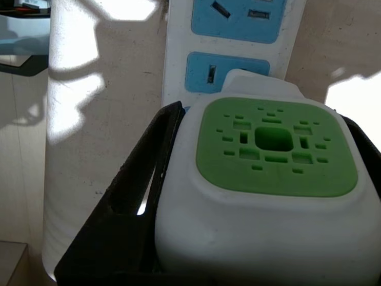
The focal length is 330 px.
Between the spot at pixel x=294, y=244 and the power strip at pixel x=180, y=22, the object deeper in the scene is the power strip at pixel x=180, y=22.
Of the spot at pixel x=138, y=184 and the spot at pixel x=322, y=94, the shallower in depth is the spot at pixel x=138, y=184.
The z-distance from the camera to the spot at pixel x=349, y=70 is 168 mm.
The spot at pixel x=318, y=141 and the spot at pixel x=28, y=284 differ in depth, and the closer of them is the spot at pixel x=318, y=141.
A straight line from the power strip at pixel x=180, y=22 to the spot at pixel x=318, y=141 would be 81 mm long.
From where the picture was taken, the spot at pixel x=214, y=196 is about 68 mm away.
